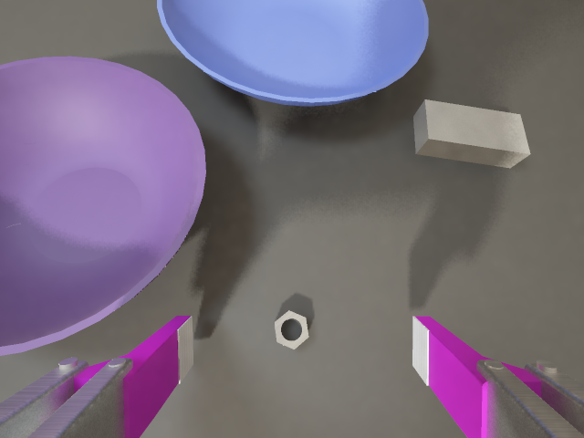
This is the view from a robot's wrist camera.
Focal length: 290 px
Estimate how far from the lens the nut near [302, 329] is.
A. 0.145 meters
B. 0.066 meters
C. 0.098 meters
A.
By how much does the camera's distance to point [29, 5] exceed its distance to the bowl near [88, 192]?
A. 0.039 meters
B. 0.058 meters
B.
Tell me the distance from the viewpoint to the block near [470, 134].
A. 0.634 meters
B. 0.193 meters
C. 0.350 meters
B.
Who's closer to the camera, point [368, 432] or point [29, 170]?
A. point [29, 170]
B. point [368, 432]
B.
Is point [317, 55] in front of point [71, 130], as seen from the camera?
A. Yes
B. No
B.
